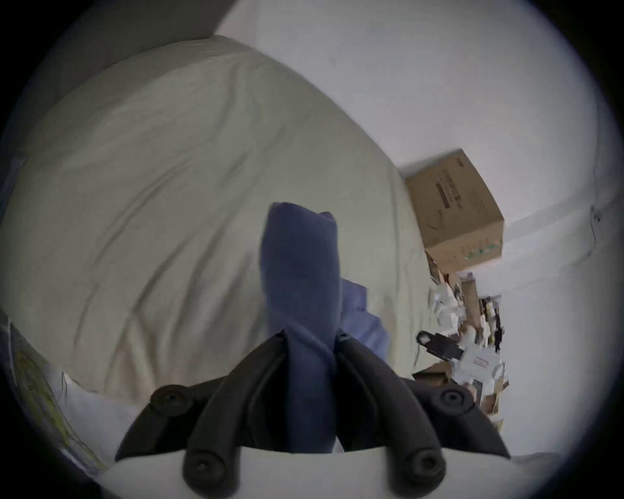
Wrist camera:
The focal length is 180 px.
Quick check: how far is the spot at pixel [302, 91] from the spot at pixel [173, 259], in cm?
Roughly 81.1 cm

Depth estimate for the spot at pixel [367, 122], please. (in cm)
Roughly 85.3 cm

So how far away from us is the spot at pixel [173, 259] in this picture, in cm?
Roughly 18.2 cm

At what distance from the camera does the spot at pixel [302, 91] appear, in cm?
Roughly 59.6 cm

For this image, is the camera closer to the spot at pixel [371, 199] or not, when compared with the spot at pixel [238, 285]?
No

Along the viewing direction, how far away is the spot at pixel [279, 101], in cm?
Roughly 44.6 cm

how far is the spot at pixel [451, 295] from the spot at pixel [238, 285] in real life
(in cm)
Roughly 103.2 cm

